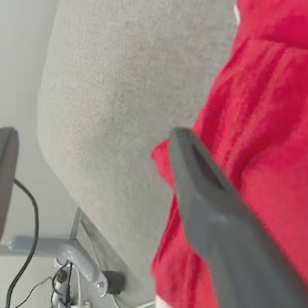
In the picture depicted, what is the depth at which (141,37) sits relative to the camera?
27.5 centimetres

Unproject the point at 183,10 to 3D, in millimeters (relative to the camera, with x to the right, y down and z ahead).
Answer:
(18, -90, 241)

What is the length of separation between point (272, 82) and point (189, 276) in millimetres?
93

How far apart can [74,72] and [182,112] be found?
18.2 cm

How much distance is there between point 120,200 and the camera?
285mm

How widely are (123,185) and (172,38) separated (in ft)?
0.35

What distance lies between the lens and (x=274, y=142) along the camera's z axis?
0.17 metres

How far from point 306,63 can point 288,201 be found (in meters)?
0.05

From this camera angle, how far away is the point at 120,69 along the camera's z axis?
294mm

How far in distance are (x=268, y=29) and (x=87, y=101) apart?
200 mm

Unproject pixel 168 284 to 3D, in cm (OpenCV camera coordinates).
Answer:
(0.6, 6.1, 19.1)

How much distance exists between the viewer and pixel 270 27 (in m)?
0.17

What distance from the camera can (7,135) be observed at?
9.5 cm

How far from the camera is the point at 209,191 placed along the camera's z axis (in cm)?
8.3

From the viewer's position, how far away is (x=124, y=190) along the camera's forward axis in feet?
0.92

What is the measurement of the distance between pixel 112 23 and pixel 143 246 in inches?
7.18

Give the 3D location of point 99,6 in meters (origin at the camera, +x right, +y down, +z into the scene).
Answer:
(-0.050, -0.139, 0.349)

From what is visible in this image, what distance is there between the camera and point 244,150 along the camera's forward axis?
6.81 inches
